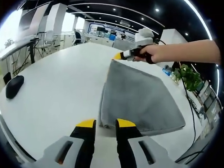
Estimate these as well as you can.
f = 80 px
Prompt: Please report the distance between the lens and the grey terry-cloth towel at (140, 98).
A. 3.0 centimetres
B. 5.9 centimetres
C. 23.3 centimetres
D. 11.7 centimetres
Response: C

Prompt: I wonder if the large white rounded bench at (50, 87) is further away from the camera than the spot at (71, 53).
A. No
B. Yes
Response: A

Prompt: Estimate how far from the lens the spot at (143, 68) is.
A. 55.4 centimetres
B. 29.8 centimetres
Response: A

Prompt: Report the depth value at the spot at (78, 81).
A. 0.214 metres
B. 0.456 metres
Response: A

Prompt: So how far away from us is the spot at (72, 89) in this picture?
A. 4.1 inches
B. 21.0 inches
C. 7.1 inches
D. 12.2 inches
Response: C

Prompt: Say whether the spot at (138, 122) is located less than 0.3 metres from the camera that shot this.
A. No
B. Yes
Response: B

